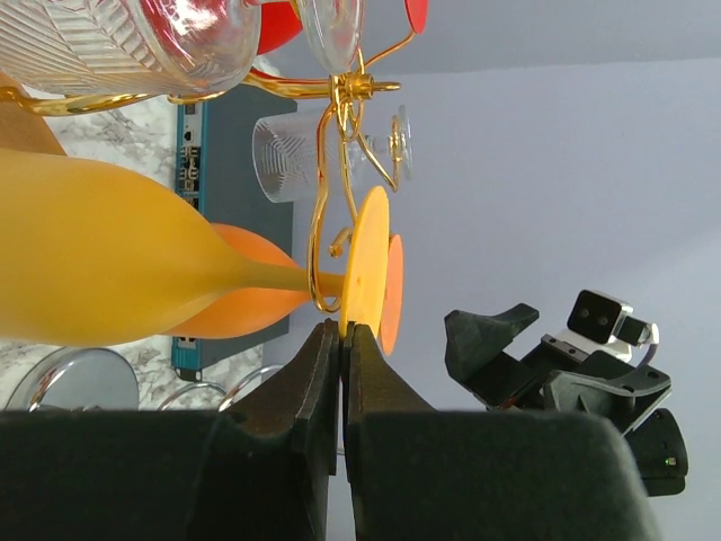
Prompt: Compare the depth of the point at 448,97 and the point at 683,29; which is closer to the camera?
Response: the point at 683,29

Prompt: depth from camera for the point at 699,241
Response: 70.0 cm

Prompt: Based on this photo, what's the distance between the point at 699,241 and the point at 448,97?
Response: 48.8 cm

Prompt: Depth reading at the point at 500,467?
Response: 3.2 cm

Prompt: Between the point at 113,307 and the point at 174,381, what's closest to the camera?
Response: the point at 113,307

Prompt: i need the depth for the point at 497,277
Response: 78.5 cm

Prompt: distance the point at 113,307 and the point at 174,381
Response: 49.3 cm

